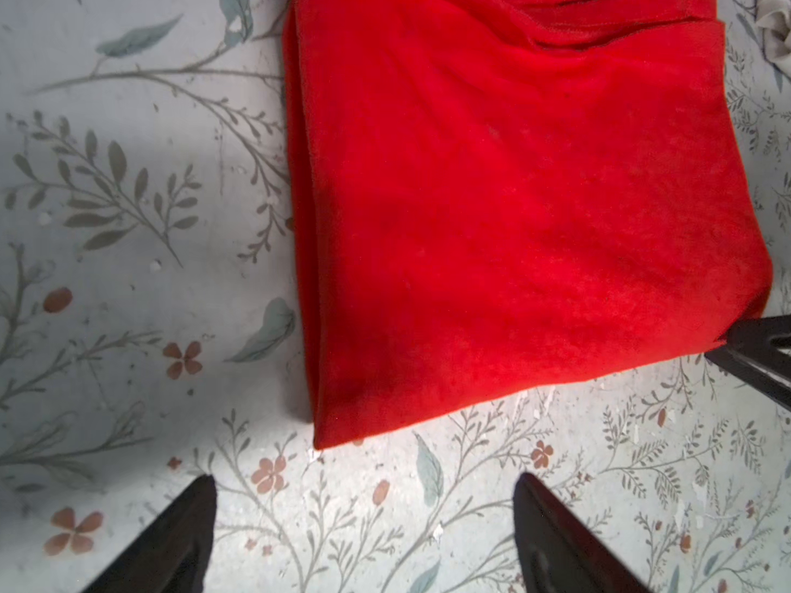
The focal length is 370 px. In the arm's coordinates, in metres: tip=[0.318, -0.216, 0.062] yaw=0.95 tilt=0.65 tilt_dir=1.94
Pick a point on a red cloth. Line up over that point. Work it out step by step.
Red cloth: at (527, 224)
Going straight down, the gripper lands at: (316, 448)
Error right in the picture: about 0.089 m
Error up in the picture: about 0.080 m
Picture right, in the arm's axes = (cos(yaw), sin(yaw)) = (cos(0.95), sin(0.95)) = (0.582, 0.813)
Picture up, in the arm's axes = (-sin(yaw), cos(yaw)) = (-0.813, 0.582)
Move = error right * picture right + error up * picture up = 0.089 * (0.582, 0.813) + 0.080 * (-0.813, 0.582) = (-0.013, 0.119) m
Goal = tip + move = (0.318, -0.216) + (-0.013, 0.119) = (0.305, -0.097) m
Length of the move = sqrt((-0.013)^2 + 0.119^2) = 0.120 m
Already lined up (within 0.02 m)? 0.120 >= 0.02, so no
